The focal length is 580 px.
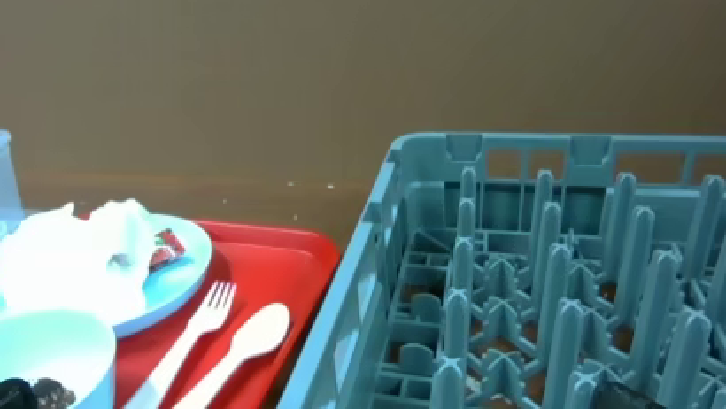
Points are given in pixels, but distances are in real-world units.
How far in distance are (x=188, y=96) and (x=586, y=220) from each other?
433 mm

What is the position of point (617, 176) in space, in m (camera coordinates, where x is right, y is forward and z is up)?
(0.192, 0.454, 0.022)

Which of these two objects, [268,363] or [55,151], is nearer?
[268,363]

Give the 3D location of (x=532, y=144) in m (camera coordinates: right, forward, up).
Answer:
(0.130, 0.458, 0.047)

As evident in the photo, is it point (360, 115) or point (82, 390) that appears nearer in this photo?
point (82, 390)

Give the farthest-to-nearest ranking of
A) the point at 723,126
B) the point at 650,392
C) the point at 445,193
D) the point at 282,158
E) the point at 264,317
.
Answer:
the point at 282,158 → the point at 723,126 → the point at 445,193 → the point at 264,317 → the point at 650,392

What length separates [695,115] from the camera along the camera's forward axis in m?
0.55

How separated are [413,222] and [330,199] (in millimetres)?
153

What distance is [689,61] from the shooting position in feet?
1.75

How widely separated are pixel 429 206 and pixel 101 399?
28.2 cm

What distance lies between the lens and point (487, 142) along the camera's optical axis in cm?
46.3

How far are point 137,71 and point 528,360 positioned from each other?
516 mm

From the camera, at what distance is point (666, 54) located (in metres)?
0.54

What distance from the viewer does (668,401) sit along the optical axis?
0.951 feet

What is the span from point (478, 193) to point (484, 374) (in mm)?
172

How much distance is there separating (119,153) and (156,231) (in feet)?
0.72

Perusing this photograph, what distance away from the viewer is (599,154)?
452 millimetres

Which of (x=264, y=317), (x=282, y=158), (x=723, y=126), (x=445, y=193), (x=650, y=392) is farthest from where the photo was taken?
(x=282, y=158)

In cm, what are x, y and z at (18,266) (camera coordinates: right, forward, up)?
(-25.7, 40.7, -4.6)

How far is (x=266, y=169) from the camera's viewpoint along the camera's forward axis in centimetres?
65.9

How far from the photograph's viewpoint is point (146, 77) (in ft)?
2.09

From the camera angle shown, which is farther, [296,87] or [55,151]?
[55,151]

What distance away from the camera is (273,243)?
518 mm
